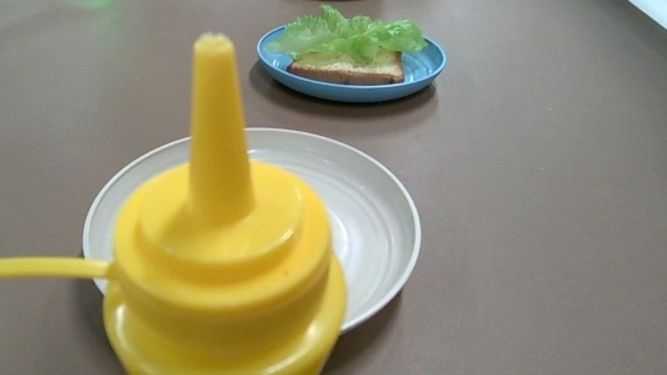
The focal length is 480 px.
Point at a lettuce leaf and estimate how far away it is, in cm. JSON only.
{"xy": [328, 34], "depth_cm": 50.7}
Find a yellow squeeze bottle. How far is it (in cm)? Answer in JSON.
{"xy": [226, 295], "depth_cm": 6.7}
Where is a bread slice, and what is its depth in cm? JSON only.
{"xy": [331, 69], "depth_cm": 47.6}
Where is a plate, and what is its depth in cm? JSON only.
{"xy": [375, 222], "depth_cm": 30.7}
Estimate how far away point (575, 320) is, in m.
0.262
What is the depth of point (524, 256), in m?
0.302
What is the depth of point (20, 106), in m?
0.455
